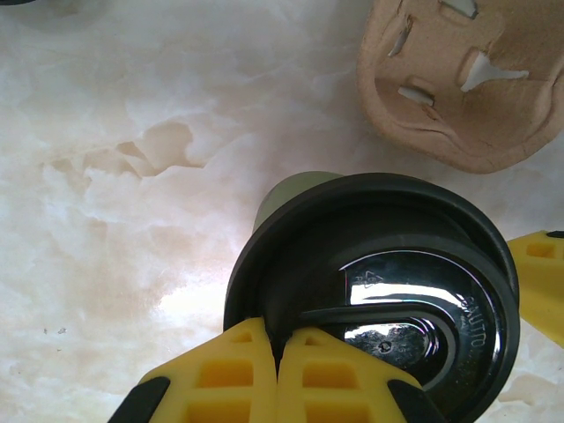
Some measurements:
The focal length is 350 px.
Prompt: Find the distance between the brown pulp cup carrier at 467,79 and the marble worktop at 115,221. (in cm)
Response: About 21.2 cm.

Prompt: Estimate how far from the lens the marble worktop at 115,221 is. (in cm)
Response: About 19.5 cm.

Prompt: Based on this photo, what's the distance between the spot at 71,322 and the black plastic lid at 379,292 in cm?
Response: About 20.0 cm.

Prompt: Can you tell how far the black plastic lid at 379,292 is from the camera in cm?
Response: About 8.5 cm.

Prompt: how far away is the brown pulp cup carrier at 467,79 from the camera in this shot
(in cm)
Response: About 19.1 cm.

